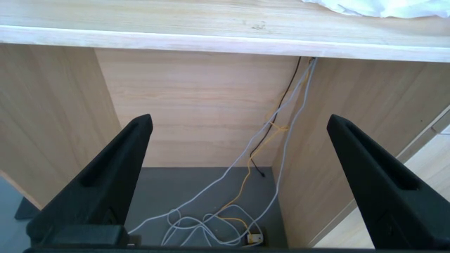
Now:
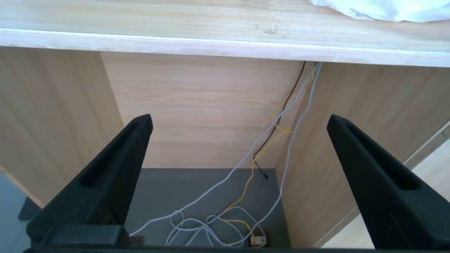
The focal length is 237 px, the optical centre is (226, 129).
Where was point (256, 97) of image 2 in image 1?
[251, 95]
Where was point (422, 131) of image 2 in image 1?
[412, 126]
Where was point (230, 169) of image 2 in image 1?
[227, 168]
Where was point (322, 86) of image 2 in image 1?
[317, 84]
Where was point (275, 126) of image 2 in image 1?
[271, 124]
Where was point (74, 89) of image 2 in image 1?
[69, 88]
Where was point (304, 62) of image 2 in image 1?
[299, 60]
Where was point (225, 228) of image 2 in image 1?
[222, 226]
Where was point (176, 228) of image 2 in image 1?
[173, 227]
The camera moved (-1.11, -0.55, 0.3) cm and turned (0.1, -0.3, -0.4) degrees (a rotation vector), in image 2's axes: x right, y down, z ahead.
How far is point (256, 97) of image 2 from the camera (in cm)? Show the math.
Same point in image 1: (251, 95)
Lens distortion: small
Without the rotation = (251, 95) rotated by (-0.1, 0.3, 0.4) degrees = (252, 96)
Disparity in x = 252 - 256 = -4 px, too small to triangulate
Depth ≈ 92.9 cm
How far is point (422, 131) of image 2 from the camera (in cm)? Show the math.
Same point in image 1: (412, 126)
Lens distortion: small
Without the rotation = (412, 126) rotated by (-0.1, 0.3, 0.4) degrees = (414, 128)
Disparity in x = 414 - 422 = -8 px, too small to triangulate
Depth ≈ 44.4 cm
